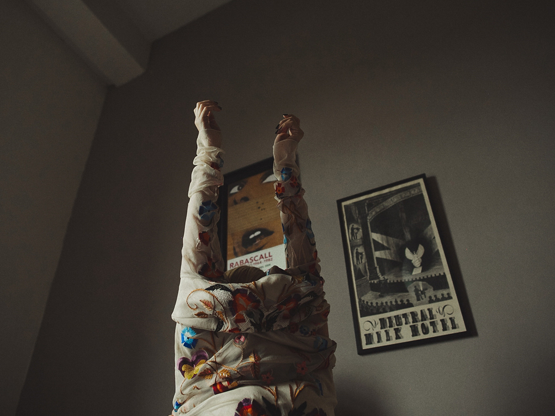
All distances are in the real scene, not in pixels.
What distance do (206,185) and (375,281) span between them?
0.70 m

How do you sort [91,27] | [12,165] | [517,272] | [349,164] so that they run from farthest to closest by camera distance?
[91,27] > [12,165] > [349,164] > [517,272]

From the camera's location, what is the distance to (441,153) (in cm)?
154

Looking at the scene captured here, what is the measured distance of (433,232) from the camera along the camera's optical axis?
141cm

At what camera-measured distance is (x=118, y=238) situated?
2.18m

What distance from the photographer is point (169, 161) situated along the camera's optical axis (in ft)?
7.57

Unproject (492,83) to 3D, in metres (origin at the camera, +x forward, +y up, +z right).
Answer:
(1.59, 0.45, 0.78)

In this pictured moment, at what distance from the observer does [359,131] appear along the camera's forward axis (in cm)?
178

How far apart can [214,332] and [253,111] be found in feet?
4.80

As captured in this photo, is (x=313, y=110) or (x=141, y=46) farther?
(x=141, y=46)

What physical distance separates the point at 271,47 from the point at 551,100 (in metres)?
1.40

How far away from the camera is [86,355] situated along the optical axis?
1894 millimetres

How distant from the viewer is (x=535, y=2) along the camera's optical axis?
1.65m

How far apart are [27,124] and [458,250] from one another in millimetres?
2204

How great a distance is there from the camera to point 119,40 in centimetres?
268

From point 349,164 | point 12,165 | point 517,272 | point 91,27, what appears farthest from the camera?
point 91,27

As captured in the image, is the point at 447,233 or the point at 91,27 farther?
the point at 91,27

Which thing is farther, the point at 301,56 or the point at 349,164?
the point at 301,56

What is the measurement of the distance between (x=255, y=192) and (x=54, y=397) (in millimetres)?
1243

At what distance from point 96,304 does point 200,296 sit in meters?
1.33

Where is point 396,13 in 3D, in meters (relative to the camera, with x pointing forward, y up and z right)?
(2.00, 0.89, 0.54)

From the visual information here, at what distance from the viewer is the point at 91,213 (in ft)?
7.79

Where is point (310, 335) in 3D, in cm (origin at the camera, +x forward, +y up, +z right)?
(96, -28, 7)
